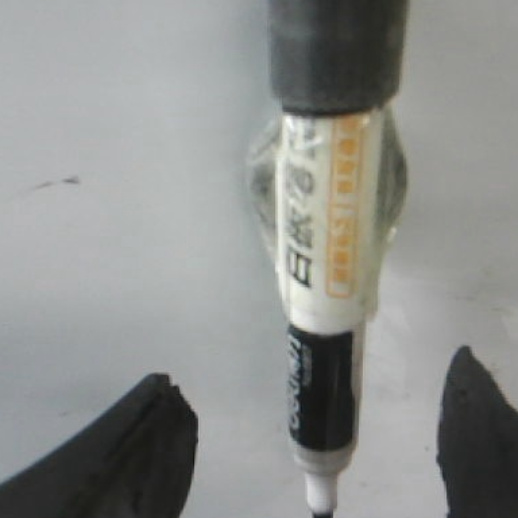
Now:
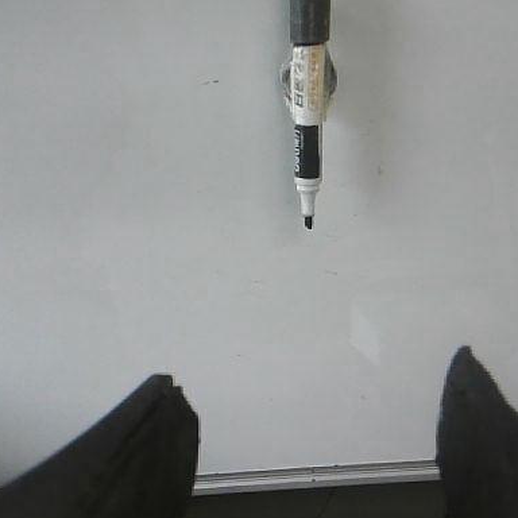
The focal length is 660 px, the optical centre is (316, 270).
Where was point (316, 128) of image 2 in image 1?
[348, 339]
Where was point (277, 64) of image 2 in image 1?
[238, 135]
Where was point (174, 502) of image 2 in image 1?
on the gripper
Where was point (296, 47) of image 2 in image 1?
[290, 118]
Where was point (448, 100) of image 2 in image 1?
out of view
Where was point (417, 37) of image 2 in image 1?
out of view
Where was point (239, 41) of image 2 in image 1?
[126, 73]
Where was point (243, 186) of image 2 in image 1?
hidden
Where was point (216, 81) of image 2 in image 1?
[73, 178]
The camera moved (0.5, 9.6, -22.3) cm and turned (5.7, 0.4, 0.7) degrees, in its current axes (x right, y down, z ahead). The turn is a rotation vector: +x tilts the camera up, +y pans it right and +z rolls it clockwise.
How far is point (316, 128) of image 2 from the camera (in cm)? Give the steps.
In image 1: (348, 339)
Lens distortion: small
With the camera's turn undone = (348, 339) rotated by (-5.7, -0.4, -0.7) degrees = (345, 406)
Shift in y = 406 - 128 = 278 px
Pixels from centre = 406 - 270 = 136 px
Depth = (focal length · move down - pixels from centre · move ahead) / shift = (660 · 9.6 - 136 · (-22.3)) / 278 = (6336 - (-3032.8)) / 278 = 9368.8 / 278 = 33.7 cm
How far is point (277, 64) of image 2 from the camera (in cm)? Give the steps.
In image 1: (238, 135)
Lens distortion: small
With the camera's turn undone = (238, 135) rotated by (-5.7, -0.4, -0.7) degrees = (233, 203)
Shift in y = 203 - 64 = 139 px
Pixels from centre = 203 - 270 = -67 px
Depth = (focal length · move down - pixels from centre · move ahead) / shift = (660 · 9.6 - (-67) · (-22.3)) / 139 = (6336 - 1494.1) / 139 = 4841.9 / 139 = 34.8 cm
